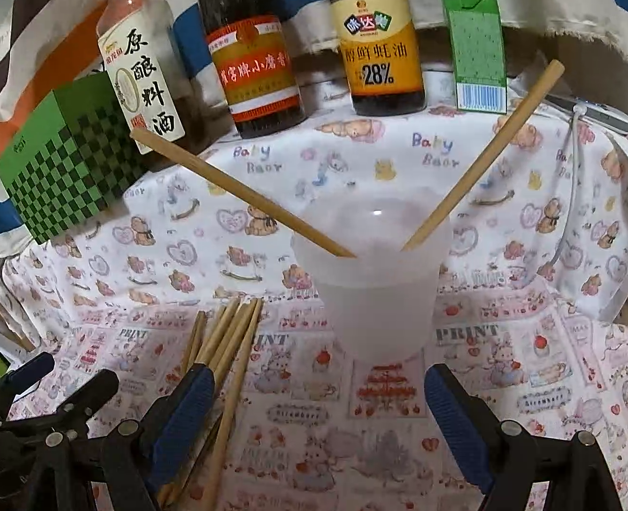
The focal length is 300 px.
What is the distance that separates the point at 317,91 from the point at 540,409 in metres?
0.340

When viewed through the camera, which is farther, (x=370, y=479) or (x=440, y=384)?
(x=370, y=479)

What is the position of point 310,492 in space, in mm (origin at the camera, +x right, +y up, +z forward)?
(-3, -140, 134)

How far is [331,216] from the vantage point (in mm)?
213

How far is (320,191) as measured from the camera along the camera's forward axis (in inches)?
8.92

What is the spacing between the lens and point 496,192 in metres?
0.201

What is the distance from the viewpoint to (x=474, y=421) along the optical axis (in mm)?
66

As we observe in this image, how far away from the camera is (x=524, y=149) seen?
175mm

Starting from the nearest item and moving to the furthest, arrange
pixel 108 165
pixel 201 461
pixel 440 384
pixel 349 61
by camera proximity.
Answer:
1. pixel 440 384
2. pixel 201 461
3. pixel 349 61
4. pixel 108 165

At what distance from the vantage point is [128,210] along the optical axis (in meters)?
0.247

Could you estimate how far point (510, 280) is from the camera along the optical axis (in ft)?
0.759

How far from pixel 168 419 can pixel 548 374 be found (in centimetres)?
22.9

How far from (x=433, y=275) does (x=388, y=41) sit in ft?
0.531

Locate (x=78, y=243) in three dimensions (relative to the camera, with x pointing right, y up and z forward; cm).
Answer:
(-28.7, 2.3, 27.5)

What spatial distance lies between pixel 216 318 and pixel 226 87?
8.59 inches

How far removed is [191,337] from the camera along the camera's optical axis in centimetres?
26.6

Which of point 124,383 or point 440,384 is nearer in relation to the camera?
point 440,384

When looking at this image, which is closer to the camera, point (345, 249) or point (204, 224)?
point (345, 249)

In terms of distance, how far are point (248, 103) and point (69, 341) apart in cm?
41.5

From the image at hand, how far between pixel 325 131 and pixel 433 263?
0.121 meters

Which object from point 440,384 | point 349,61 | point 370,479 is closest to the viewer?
point 440,384

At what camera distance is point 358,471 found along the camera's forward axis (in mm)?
139

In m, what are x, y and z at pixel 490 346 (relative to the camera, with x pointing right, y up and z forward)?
(0.134, -0.066, 0.186)
